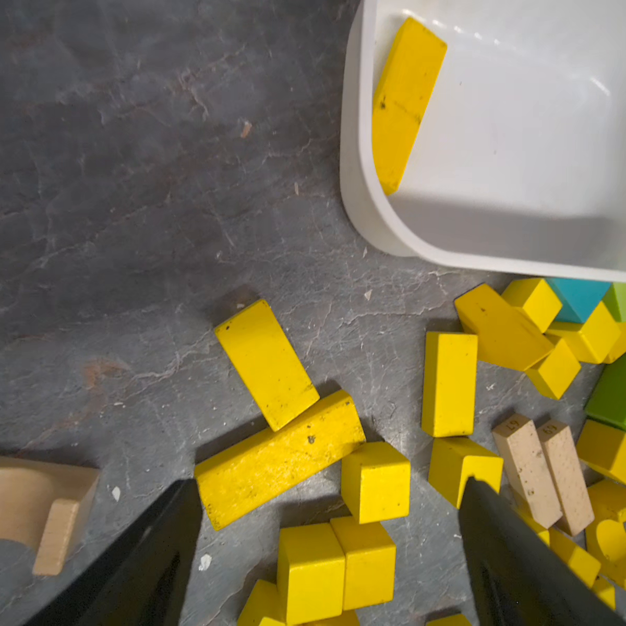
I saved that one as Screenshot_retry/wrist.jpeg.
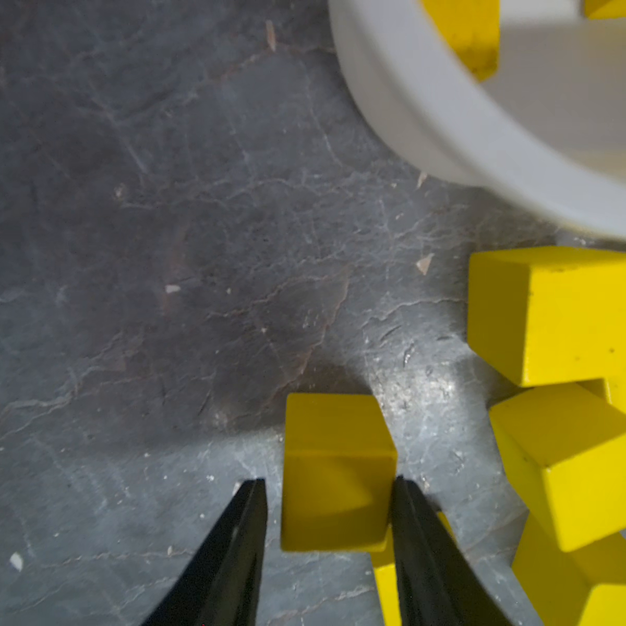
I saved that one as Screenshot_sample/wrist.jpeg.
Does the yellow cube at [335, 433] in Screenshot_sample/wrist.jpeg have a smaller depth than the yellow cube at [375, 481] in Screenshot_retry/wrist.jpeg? Yep.
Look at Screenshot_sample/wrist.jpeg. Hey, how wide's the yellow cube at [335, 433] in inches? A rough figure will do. 1
